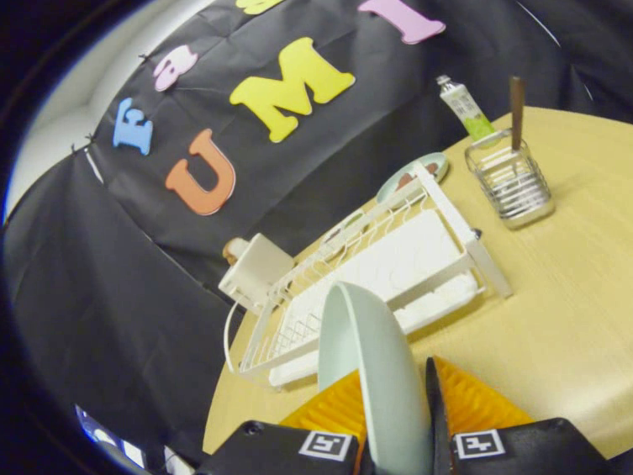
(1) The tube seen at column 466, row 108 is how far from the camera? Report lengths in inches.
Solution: Approx. 16.5 in
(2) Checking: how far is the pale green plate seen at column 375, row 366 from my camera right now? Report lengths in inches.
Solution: Approx. 3.6 in
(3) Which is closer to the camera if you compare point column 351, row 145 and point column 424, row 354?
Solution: Point column 424, row 354
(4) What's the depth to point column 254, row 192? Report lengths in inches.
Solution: Approx. 38.5 in
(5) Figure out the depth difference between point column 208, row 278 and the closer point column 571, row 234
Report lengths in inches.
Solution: Approx. 39.3 in
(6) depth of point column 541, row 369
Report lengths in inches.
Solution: Approx. 4.3 in
